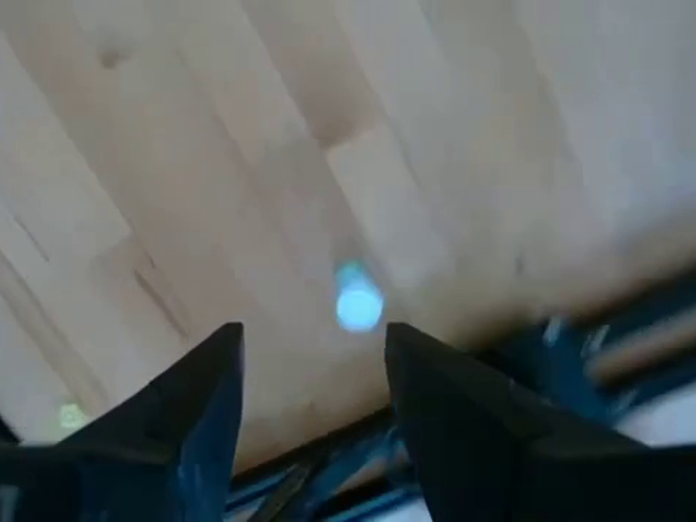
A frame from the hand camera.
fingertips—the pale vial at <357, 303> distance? roughly 17.7cm
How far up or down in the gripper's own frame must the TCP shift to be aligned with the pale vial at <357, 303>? 7.0cm down
